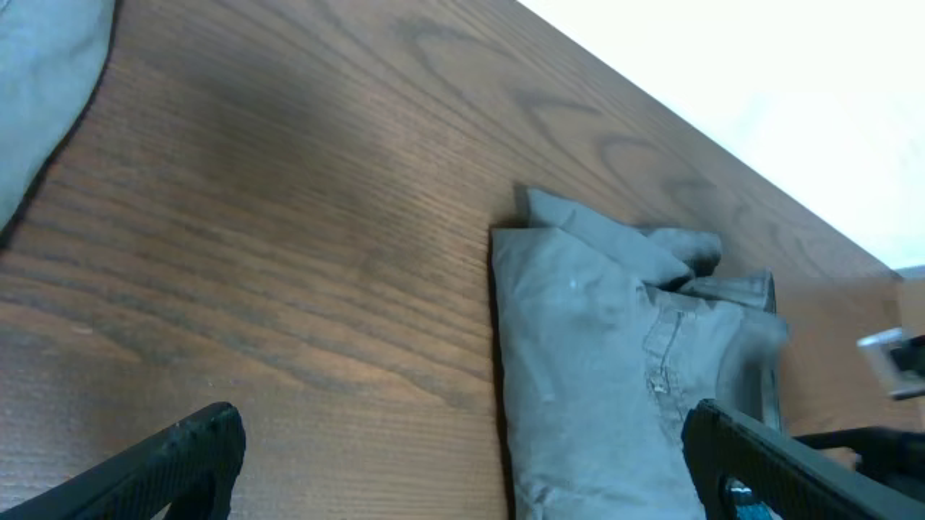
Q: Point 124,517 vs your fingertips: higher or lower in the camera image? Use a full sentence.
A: In the camera image, point 124,517 appears lower than the fingertips.
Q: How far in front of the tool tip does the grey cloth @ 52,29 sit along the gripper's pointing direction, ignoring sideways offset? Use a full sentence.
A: The approach depth from the fingertips to the grey cloth @ 52,29 is about 15.4 cm.
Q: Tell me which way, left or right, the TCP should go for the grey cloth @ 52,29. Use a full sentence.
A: Compared with the jaws, the grey cloth @ 52,29 is off to the left.
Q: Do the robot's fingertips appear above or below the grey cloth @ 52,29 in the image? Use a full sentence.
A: The robot's fingertips appear below the grey cloth @ 52,29 in the image.
